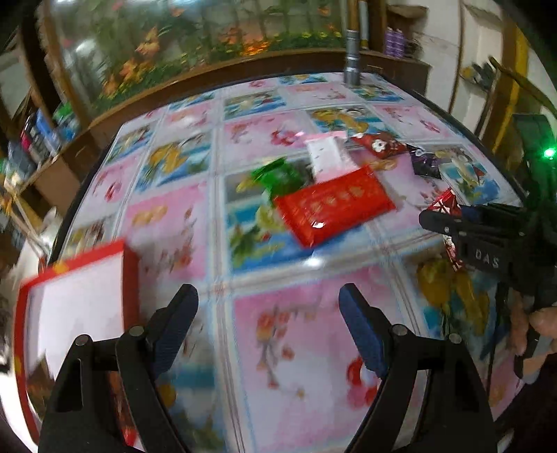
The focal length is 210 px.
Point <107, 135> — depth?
38.3 in
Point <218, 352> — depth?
5.4 in
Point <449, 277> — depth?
5.4 in
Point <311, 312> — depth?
5.8 in
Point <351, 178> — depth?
7.9 in
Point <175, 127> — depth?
14.9 in
